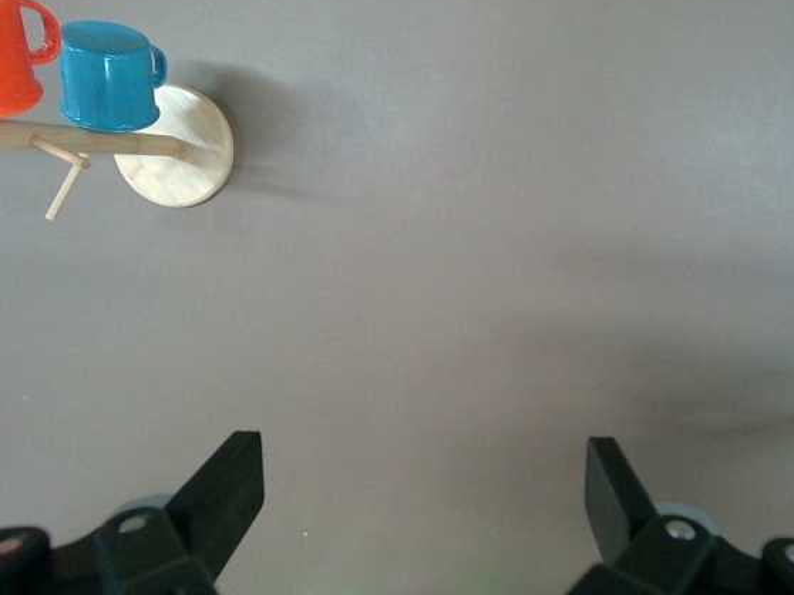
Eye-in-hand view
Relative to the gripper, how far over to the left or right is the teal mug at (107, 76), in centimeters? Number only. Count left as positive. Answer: 27.4
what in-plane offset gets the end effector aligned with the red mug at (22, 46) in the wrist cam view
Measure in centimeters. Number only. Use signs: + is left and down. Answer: 26.4, -17.9
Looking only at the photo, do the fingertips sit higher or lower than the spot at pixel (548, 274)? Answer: lower
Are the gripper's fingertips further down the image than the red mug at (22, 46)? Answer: yes
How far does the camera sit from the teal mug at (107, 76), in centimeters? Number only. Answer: 44.0
